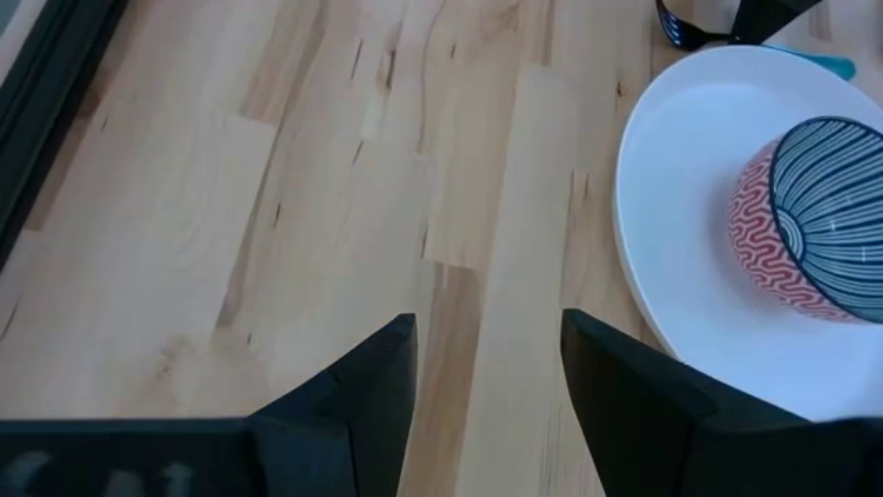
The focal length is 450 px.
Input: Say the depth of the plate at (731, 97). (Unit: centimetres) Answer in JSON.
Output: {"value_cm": 32.4}
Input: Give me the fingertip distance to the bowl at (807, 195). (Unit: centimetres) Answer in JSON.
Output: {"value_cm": 30.1}
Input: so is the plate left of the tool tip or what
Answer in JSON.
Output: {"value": false}
